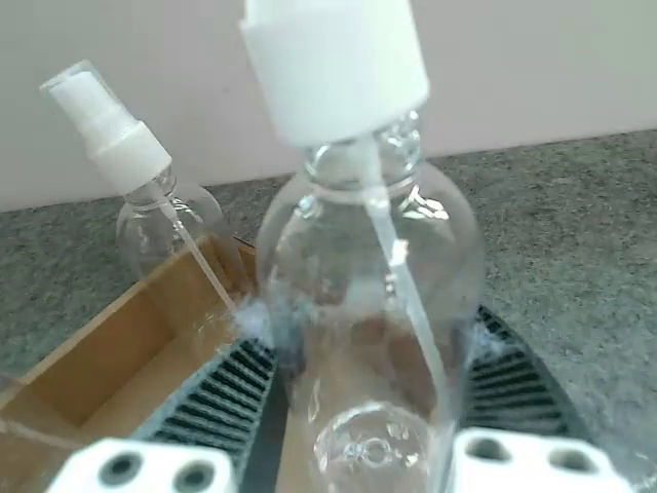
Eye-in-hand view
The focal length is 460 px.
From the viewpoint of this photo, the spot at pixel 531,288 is 23.6 centimeters away.
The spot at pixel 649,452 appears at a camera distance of 17.5 centimeters.
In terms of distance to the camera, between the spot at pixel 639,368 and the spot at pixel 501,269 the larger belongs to the spot at pixel 501,269.
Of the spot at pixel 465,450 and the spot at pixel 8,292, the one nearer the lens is the spot at pixel 465,450.
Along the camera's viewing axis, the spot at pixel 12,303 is 28.5 centimeters out.
